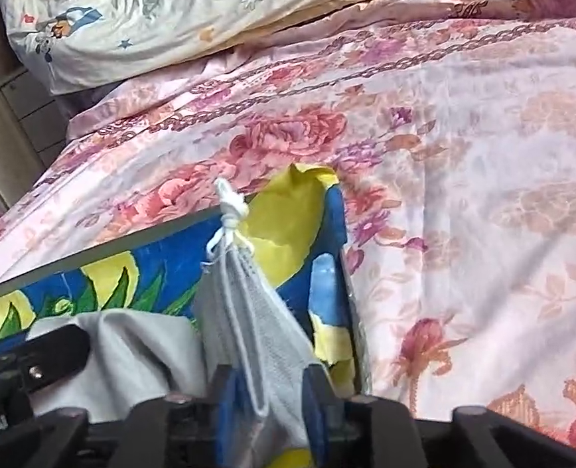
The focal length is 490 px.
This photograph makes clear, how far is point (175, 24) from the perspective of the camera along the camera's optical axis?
0.915 meters

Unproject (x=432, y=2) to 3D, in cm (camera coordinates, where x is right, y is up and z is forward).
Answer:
(24.8, 40.7, 77.3)

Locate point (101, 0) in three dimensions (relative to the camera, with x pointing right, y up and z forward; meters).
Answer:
(-0.432, 0.568, 1.034)

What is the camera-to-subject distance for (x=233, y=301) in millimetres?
147

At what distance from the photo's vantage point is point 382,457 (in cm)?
7.6

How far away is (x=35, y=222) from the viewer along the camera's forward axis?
2.071 feet

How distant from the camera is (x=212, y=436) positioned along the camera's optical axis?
96 millimetres

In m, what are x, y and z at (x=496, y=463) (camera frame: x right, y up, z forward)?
(0.034, -0.036, 0.069)

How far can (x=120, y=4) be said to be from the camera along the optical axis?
996 millimetres

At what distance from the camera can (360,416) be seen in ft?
0.326

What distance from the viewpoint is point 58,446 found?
2.92 inches

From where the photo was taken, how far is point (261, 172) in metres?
0.470
